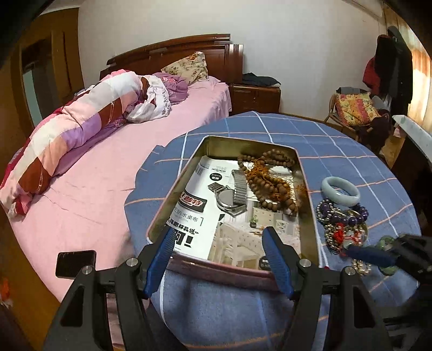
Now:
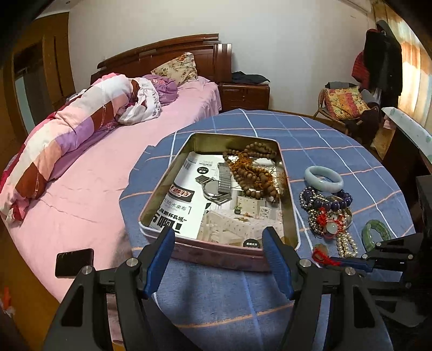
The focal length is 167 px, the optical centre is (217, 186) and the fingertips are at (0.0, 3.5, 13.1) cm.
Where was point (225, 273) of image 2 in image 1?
[238, 293]
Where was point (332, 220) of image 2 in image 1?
[349, 236]
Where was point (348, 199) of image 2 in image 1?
[365, 214]
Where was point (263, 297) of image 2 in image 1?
[278, 318]
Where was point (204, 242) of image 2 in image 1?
[217, 259]
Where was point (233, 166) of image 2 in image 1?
[249, 174]
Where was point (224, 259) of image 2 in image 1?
[238, 278]
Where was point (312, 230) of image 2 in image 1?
[328, 246]
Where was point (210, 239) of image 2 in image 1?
[223, 255]
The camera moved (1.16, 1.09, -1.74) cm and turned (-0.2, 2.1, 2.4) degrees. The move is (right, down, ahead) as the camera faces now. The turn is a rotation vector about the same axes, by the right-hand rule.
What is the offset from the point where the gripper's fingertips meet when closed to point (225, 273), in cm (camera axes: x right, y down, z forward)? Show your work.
Match in image 1: (238, 293)
Lens distortion: too large to triangulate
Depth by eye ~ 14.9 cm
Right of the camera ~ 0.8 cm
Down from the camera ~ 8.6 cm
From the fingertips = (right, down, depth) - fingertips = (0.8, 8.6, 14.9) - (0.0, 3.5, 13.1) = (0.8, 5.1, 1.8) cm
Between the fingers? no
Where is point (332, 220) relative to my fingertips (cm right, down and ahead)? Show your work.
Match in image 1: (349, 236)
Lens distortion: too large to triangulate
Depth by eye ~ 17.1 cm
Right of the camera ~ 14.5 cm
Down from the camera ~ 4.3 cm
From the fingertips = (right, down, depth) - fingertips = (14.5, 4.3, 17.1) - (0.0, 3.5, 13.1) = (14.5, 0.8, 4.0) cm
Between the fingers? no
